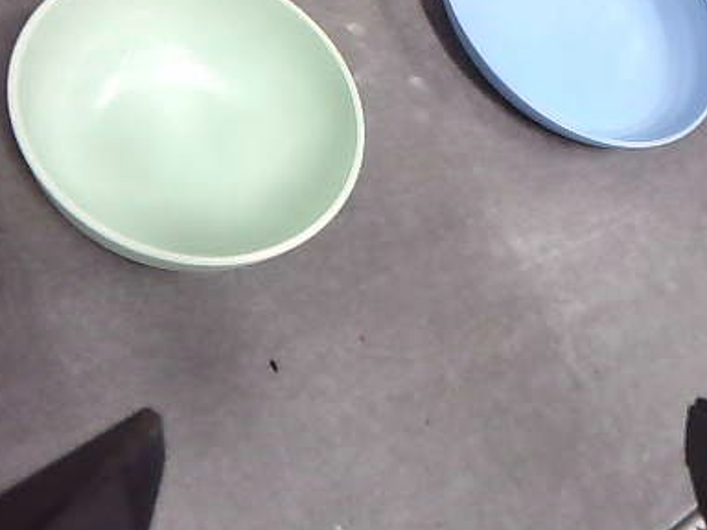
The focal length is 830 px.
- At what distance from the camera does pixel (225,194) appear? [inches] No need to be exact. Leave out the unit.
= 15
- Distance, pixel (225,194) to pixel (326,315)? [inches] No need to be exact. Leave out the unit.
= 3
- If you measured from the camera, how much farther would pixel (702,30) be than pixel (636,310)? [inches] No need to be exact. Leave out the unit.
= 3
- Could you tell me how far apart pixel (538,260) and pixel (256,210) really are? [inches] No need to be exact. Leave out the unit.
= 6
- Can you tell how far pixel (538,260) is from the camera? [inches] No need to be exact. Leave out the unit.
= 17
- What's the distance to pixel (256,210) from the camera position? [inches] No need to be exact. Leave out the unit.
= 14
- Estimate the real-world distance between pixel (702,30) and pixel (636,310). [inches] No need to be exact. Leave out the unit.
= 8
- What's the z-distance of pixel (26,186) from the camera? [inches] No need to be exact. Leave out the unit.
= 14
